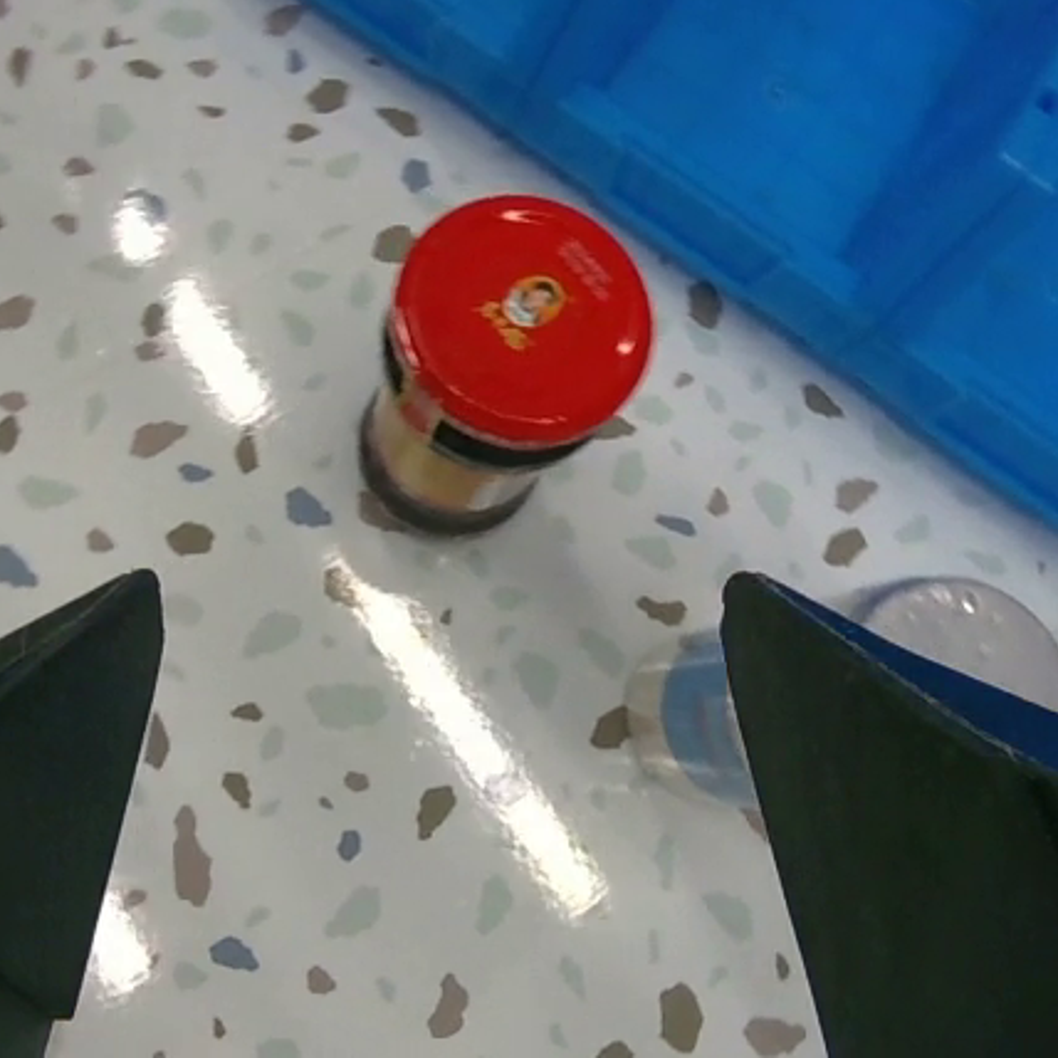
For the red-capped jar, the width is 0.060 m.
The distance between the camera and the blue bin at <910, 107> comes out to 0.441 m.
